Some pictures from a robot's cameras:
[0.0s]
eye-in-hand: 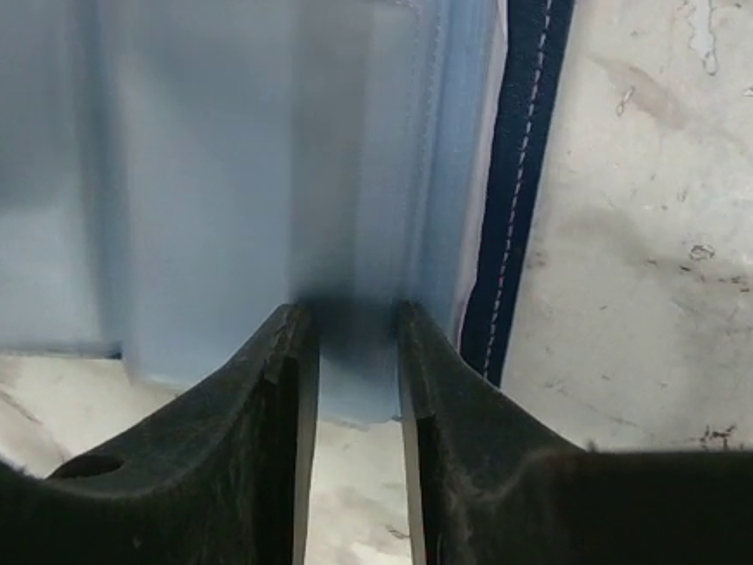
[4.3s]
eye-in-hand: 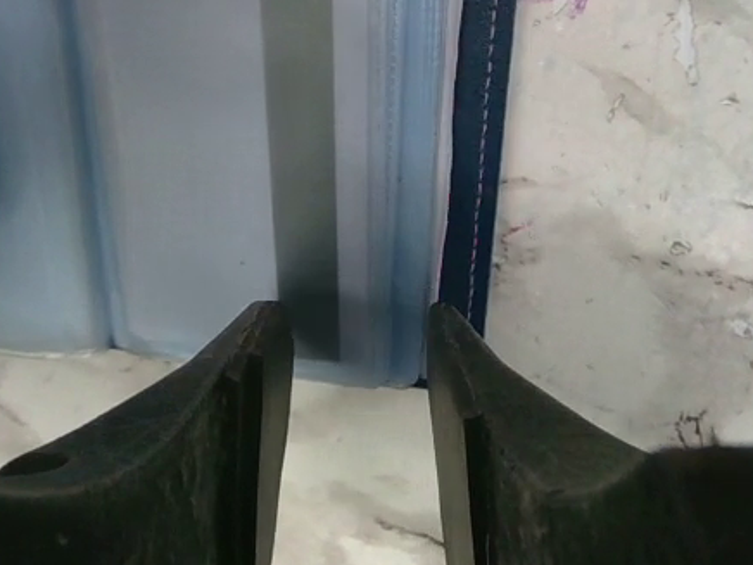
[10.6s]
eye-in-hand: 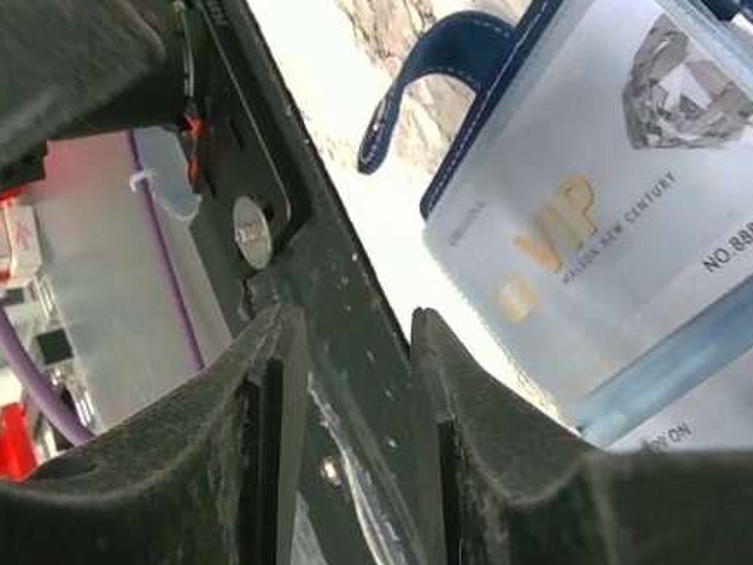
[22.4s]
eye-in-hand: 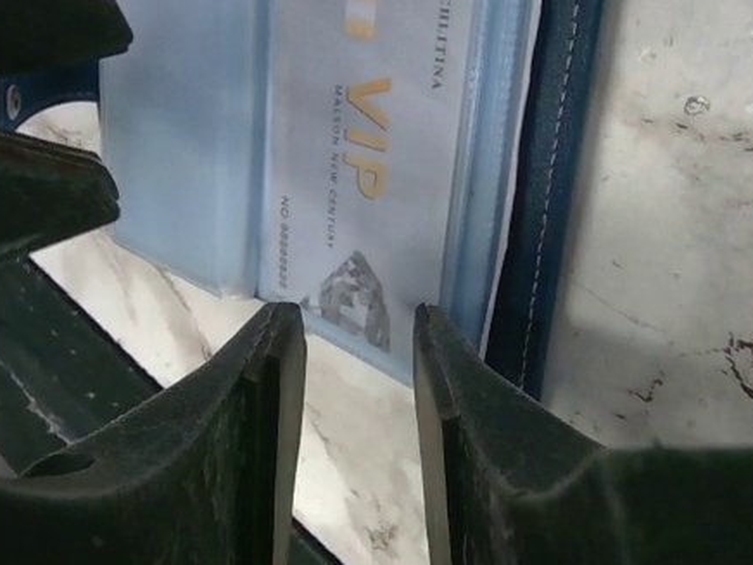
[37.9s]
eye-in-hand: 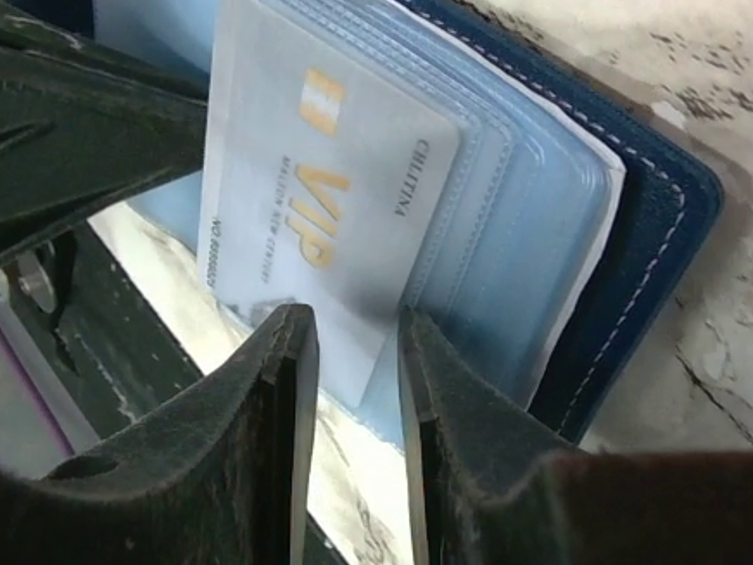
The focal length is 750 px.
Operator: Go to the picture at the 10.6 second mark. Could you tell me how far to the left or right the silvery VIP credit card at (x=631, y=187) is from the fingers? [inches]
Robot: 2.1 inches to the right
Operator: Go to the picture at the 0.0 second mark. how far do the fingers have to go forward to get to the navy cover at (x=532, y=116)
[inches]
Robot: 0.7 inches
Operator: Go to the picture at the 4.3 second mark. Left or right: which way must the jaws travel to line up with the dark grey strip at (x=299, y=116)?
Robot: Left
